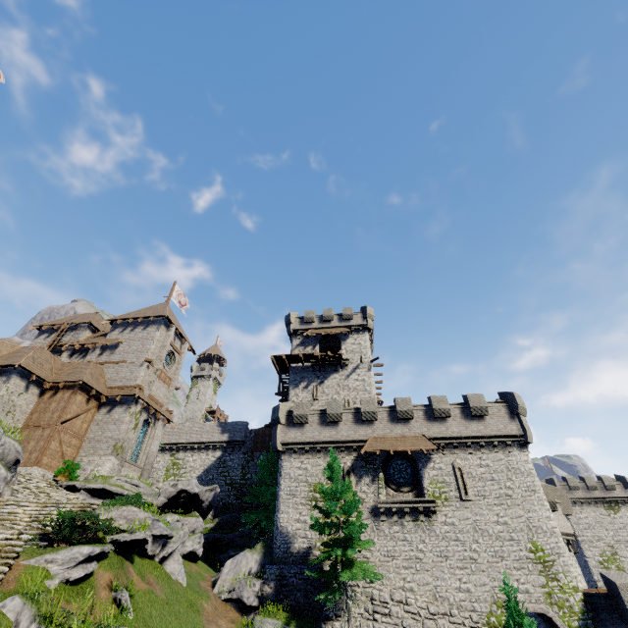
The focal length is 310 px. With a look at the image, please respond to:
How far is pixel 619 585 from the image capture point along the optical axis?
17.9m

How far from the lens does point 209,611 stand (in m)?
17.9

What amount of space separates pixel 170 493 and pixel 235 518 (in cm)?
1144

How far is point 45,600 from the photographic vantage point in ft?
31.7

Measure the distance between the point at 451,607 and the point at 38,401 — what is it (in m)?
33.4

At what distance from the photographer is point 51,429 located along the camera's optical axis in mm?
23734

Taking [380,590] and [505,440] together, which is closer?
[380,590]

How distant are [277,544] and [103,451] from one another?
51.1ft

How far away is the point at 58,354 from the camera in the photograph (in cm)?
3266

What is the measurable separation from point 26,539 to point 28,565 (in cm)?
233

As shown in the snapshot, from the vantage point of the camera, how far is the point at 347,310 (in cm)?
4122

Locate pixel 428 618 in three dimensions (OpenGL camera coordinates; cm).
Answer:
(691, -1841, -1897)

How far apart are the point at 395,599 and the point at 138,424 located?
2412 cm

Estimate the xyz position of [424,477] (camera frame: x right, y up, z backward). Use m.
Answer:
(8.42, -12.46, -23.95)

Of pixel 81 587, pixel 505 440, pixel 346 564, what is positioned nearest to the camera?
pixel 81 587

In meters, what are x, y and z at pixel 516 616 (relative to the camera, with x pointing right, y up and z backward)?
(8.63, -12.89, -13.37)

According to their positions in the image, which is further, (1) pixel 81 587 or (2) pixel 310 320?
(2) pixel 310 320

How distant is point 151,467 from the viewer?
29766mm

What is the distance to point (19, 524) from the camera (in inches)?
537

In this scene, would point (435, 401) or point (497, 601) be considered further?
point (435, 401)

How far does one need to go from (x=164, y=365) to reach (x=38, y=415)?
10470 millimetres

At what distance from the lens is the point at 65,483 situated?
21297 millimetres

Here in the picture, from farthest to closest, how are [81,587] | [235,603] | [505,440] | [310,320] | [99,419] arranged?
[310,320]
[99,419]
[505,440]
[235,603]
[81,587]
